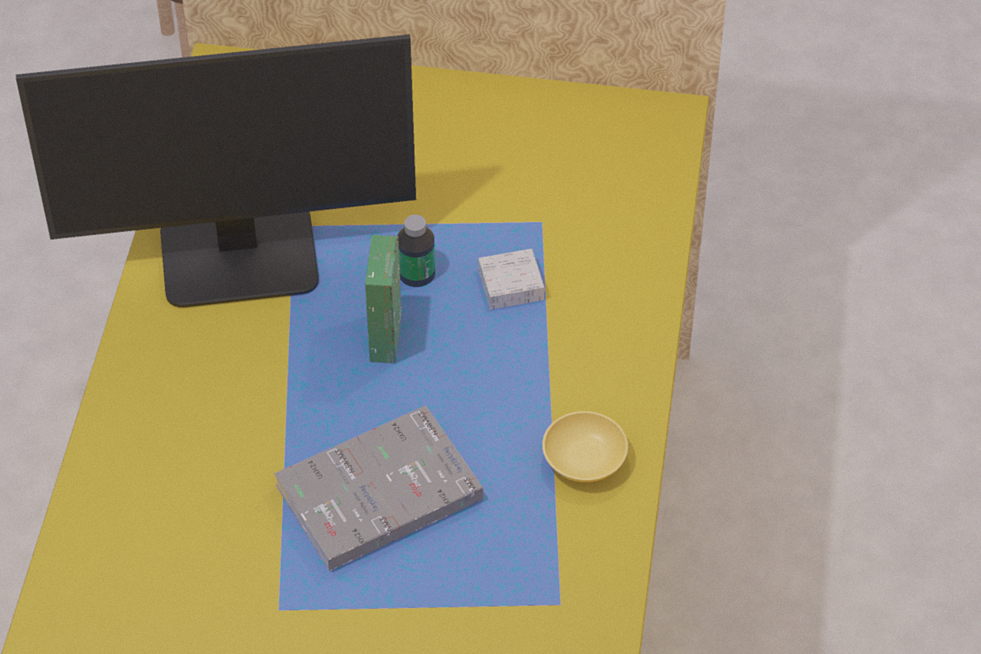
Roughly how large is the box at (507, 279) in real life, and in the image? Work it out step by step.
True span ~ 8.2 cm
Endpoints: (483, 284), (539, 274)
Span in the image = sqrt((539 - 483)**2 + (284 - 274)**2) = 57 px
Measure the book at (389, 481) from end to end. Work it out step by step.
True span ~ 23.5 cm
Endpoints: (300, 523), (456, 450)
Span in the image = sqrt((456 - 300)**2 + (523 - 450)**2) = 172 px
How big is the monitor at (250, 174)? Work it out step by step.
True span ~ 51.9 cm
Endpoints: (41, 196), (414, 158)
Span in the image = sqrt((414 - 41)**2 + (196 - 158)**2) = 375 px
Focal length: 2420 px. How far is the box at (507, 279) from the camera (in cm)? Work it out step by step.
Depth = focal length * true span / span in the image = 2420 * 8.2 / 57 = 348.1 cm
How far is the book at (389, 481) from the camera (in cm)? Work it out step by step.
Depth = focal length * true span / span in the image = 2420 * 23.5 / 172 = 330.6 cm
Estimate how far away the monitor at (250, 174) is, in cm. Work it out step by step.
Depth = focal length * true span / span in the image = 2420 * 51.9 / 375 = 334.9 cm
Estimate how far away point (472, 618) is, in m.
3.123
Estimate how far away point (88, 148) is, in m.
3.287
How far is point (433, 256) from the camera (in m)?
3.447
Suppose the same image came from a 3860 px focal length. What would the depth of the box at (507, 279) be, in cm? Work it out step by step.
Depth = focal length * true span / span in the image = 3860 * 8.2 / 57 = 555.3 cm
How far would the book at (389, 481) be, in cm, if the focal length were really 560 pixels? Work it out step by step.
Depth = focal length * true span / span in the image = 560 * 23.5 / 172 = 76.5 cm
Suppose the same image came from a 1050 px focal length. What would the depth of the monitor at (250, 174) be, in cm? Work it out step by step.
Depth = focal length * true span / span in the image = 1050 * 51.9 / 375 = 145.3 cm
